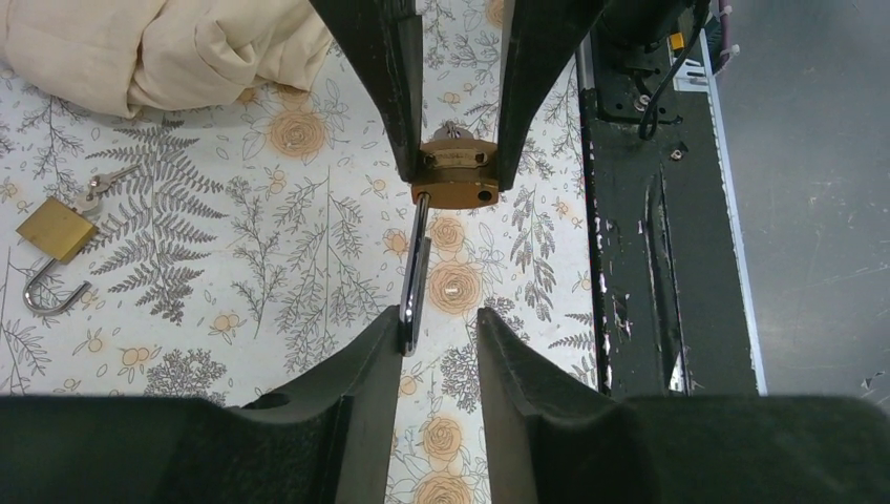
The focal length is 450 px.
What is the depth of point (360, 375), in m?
0.087
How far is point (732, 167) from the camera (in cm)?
39.3
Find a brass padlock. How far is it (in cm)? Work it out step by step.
Position in the image: (57, 230)
Edge pixels: (33, 213), (82, 248)
Size in the image = √((82 − 33)² + (248 − 213)²) = 60 px
Real size ≈ 3.8 cm
Distance = focal length × real size / size in the image = 450 × 3.8 / 60 = 28.5 cm
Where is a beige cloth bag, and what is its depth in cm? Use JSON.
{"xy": [119, 55], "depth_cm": 29.9}
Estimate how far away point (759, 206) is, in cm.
38.7
